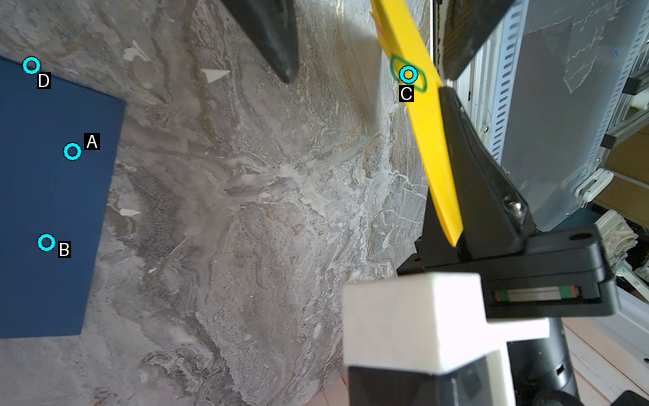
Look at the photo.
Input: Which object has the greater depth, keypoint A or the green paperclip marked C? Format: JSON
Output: {"value": "keypoint A"}
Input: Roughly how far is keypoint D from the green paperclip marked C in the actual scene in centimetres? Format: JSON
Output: {"value_cm": 23.9}
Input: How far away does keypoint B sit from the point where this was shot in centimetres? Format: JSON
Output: {"value_cm": 26.1}
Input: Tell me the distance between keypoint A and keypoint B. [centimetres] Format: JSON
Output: {"value_cm": 7.6}
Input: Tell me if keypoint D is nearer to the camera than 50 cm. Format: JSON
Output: {"value": true}
